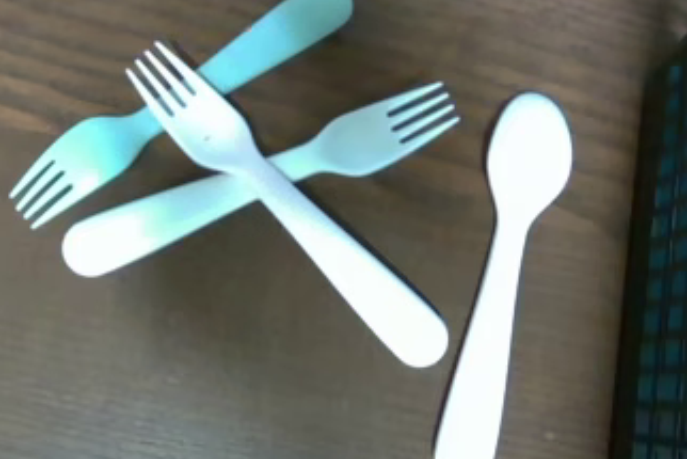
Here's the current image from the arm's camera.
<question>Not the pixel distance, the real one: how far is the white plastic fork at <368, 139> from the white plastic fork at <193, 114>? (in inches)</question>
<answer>About 2.8in</answer>
